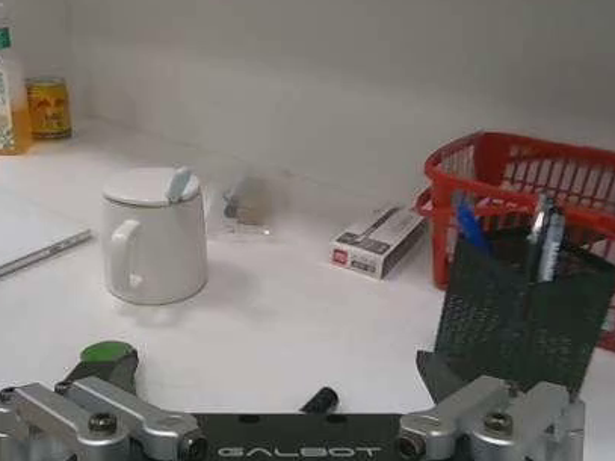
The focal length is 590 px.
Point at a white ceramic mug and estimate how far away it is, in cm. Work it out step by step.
Location: (154, 236)
Opposite edges: (154, 168), (154, 303)
Span in pixels = 303 - 168 = 135 px
Actual span ≈ 11.5 cm
Depth = focal length · actual span / span in pixels = 590 · 11.5 / 135 = 50.3 cm
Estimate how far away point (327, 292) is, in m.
0.526
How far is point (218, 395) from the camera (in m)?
0.400
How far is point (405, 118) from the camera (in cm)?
67.0
